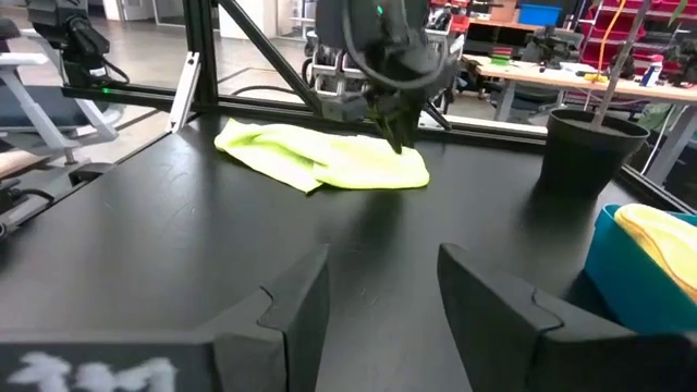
> closer to camera: the spot at (x=255, y=141) or the spot at (x=86, y=84)?
Options: the spot at (x=86, y=84) | the spot at (x=255, y=141)
the spot at (x=255, y=141)
> Could you tell me how far apart the spot at (x=497, y=293) and the spot at (x=676, y=261) really are?
Options: 10.5 inches | 5.8 inches | 19.2 inches
10.5 inches
> Estimate the camera's range to the spot at (x=497, y=293).
Options: 6.4 inches | 2.9 inches | 9.6 inches | 4.3 inches
2.9 inches
> Taking depth into account, what's the distance between the spot at (x=90, y=235) and the spot at (x=86, y=84)?
Options: 27.1 inches | 19.3 inches
19.3 inches
> Where along the depth axis is the spot at (x=39, y=261), counting from the camera?
Options: 11.4 inches | 7.1 inches | 4.4 inches | 18.4 inches
11.4 inches
